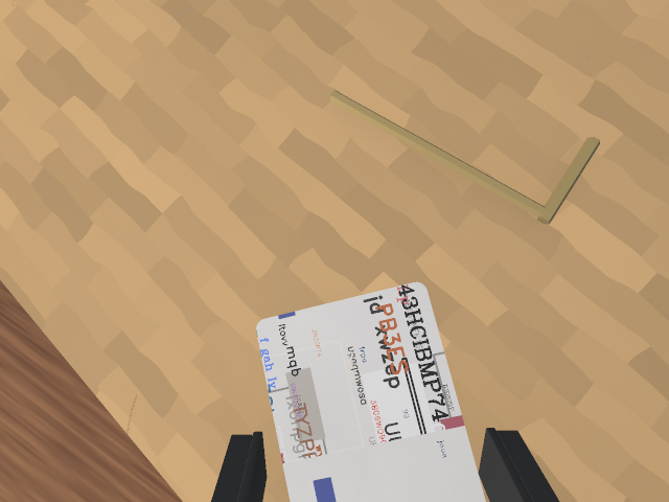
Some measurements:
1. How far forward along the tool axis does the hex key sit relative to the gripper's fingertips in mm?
41 millimetres
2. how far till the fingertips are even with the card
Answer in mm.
15 millimetres
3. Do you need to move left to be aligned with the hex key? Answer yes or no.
no
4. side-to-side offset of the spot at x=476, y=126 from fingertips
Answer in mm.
35 millimetres to the right
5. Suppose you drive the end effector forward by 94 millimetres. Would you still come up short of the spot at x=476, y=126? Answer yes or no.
no
